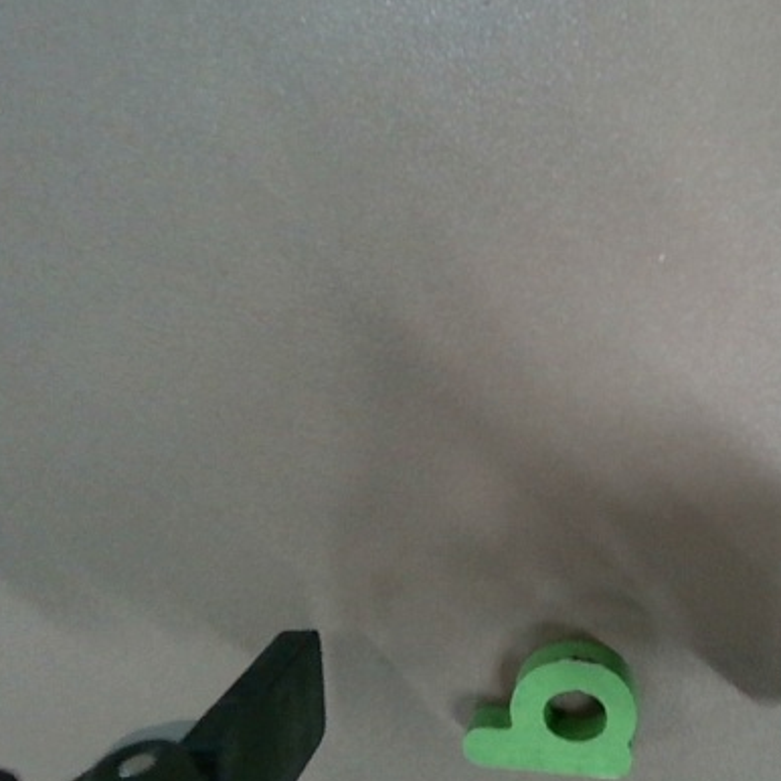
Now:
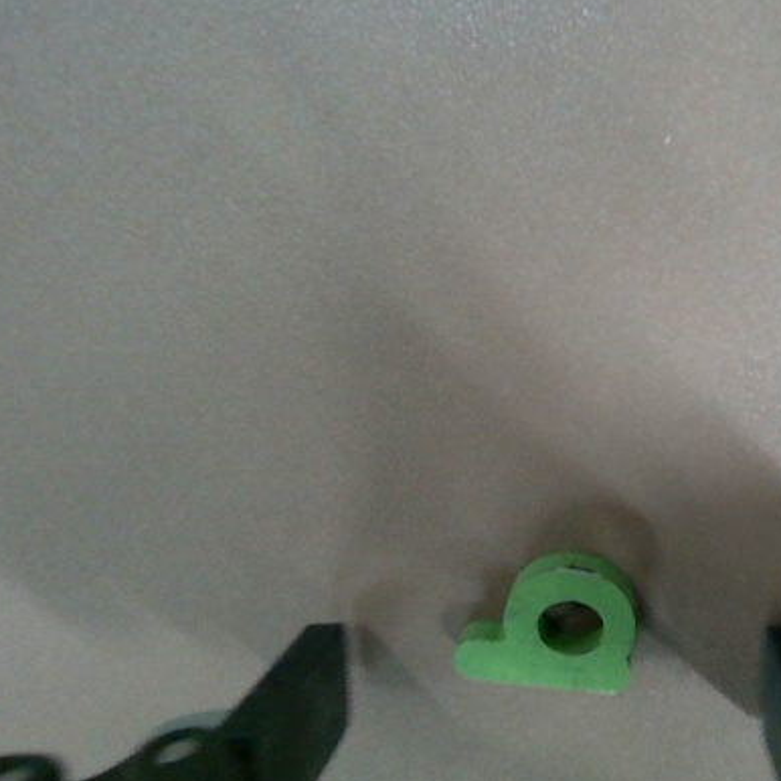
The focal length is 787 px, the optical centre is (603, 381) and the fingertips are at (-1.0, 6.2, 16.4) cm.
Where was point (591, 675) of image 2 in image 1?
[594, 760]
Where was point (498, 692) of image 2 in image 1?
[505, 775]
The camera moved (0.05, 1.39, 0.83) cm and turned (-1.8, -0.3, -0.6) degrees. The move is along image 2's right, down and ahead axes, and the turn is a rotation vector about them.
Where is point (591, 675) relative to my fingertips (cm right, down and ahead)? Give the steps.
Match in image 1: (594, 760)
Lens distortion: small
Without the rotation = (594, 760) rotated by (1.8, 0.3, 0.6) degrees = (594, 730)
Disparity in y = 730 - 675 = 55 px
Pixels from centre = 730 - 381 = 349 px
Depth = (focal length * move down - pixels from centre * move ahead) / disparity = (787 * 1.39 - 349 * 0.83) / 55 = (1093.93 - 289.67) / 55 = 804.26 / 55 = 14.6 cm
Right of the camera = (x - centre x) * depth / focal length = (591 - 603) * 14.6 / 787 = -0.2 cm
Down from the camera = (y - centre y) * depth / focal length = (675 - 381) * 14.6 / 787 = 5.5 cm
Offset = (right, down, depth) - fingertips = (-0.2, 5.5, 14.6) - (-1.0, 6.2, 16.4) = (0.8, -0.7, -1.8) cm
Between the fingers? yes
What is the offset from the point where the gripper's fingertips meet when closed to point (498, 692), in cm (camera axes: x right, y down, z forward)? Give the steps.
Match in image 1: (505, 775)
Lens distortion: small
Without the rotation = (505, 775) rotated by (1.8, 0.3, 0.6) degrees = (507, 743)
Disparity in y = 743 - 692 = 51 px
Pixels from centre = 743 - 381 = 362 px
Depth = (focal length * move down - pixels from centre * move ahead) / disparity = (787 * 1.39 - 362 * 0.83) / 51 = (1093.93 - 300.46) / 51 = 793.47 / 51 = 15.6 cm
Right of the camera = (x - centre x) * depth / focal length = (498 - 603) * 15.6 / 787 = -2.1 cm
Down from the camera = (y - centre y) * depth / focal length = (692 - 381) * 15.6 / 787 = 6.2 cm
Offset = (right, down, depth) - fingertips = (-2.1, 6.2, 15.6) - (-1.0, 6.2, 16.4) = (-1.1, 0.0, -0.8) cm
Between the fingers? yes
